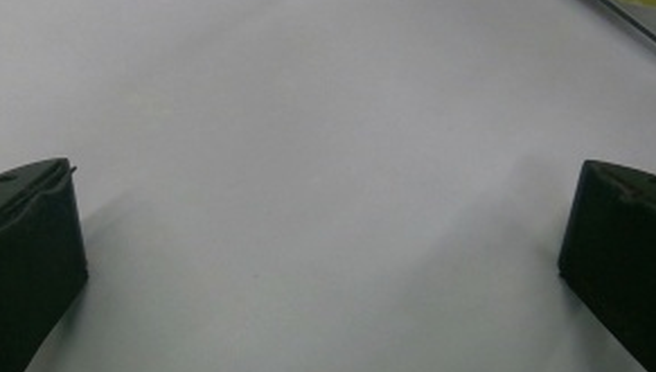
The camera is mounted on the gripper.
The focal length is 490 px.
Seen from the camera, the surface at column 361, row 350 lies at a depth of 90 millimeters.
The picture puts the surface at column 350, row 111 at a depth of 109 millimeters.
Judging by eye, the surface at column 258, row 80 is 111 millimeters from the camera.
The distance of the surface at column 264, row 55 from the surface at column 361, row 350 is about 68 millimeters.
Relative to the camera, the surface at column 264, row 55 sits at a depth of 114 millimeters.
